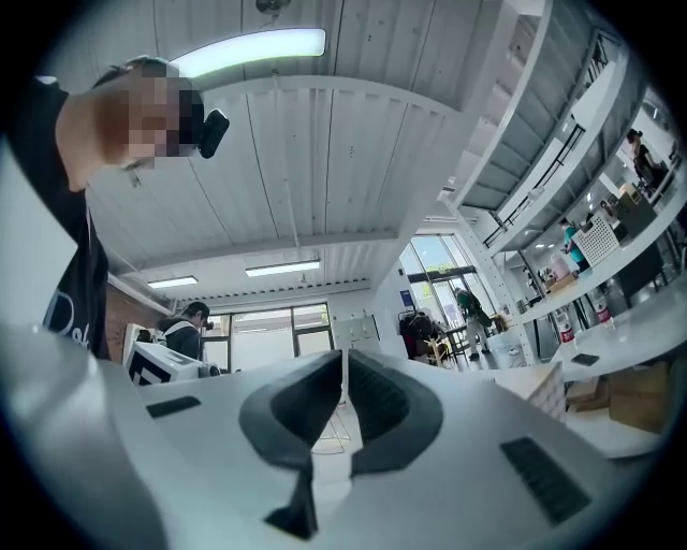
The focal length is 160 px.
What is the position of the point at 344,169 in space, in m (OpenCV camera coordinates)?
(0.028, -1.175, 1.661)

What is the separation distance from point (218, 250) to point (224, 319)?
8.351 ft

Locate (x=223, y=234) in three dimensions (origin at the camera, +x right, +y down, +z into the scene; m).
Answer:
(-1.736, -0.555, 2.048)

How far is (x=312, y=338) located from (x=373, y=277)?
7.143ft

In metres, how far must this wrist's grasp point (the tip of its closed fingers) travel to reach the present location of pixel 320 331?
4.16

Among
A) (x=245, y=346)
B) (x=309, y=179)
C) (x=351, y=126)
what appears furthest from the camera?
(x=245, y=346)

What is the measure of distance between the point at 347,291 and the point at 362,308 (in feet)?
1.98

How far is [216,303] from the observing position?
354.6 centimetres

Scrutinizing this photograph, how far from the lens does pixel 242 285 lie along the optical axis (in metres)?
3.39

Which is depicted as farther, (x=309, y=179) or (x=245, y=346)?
(x=245, y=346)

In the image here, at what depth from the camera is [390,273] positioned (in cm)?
470.7

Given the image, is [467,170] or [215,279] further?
[467,170]

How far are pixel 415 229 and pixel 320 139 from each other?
1913mm

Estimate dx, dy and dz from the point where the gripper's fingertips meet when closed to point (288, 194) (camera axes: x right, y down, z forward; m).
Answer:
(-0.565, -0.883, 1.487)

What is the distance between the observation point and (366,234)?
2623mm

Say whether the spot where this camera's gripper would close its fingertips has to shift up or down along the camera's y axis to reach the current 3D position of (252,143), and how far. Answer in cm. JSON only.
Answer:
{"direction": "up", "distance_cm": 129.4}

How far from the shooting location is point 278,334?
3.75m

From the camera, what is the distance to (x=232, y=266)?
2.76 metres

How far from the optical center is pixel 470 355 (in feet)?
9.52

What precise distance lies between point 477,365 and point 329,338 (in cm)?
327.9

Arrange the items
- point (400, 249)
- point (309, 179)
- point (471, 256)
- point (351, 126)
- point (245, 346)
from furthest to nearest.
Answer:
point (471, 256)
point (245, 346)
point (400, 249)
point (309, 179)
point (351, 126)

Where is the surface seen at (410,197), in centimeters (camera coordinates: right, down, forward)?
(102.8, -112.1, 217.8)

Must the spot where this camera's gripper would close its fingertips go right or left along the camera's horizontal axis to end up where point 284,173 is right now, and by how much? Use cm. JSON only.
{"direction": "left", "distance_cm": 61.0}

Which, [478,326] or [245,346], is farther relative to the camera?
[245,346]

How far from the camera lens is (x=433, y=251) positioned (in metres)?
5.84

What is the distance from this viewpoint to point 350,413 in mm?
2473

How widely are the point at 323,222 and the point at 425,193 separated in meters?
1.48
